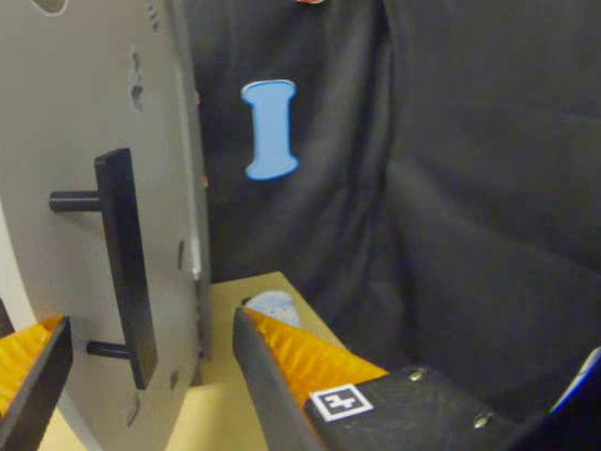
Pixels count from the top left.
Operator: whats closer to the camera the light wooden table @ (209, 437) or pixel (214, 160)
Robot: That would be the light wooden table @ (209, 437).
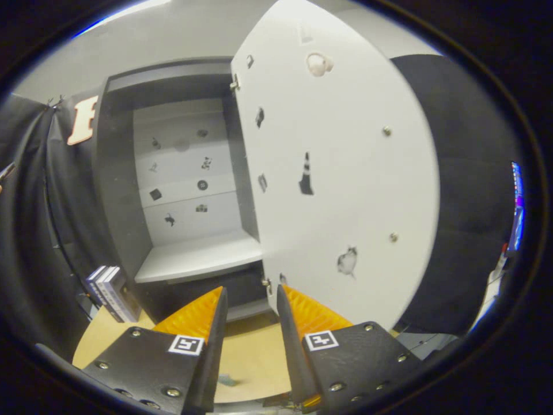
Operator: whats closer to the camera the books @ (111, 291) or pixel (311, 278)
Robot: That would be pixel (311, 278).
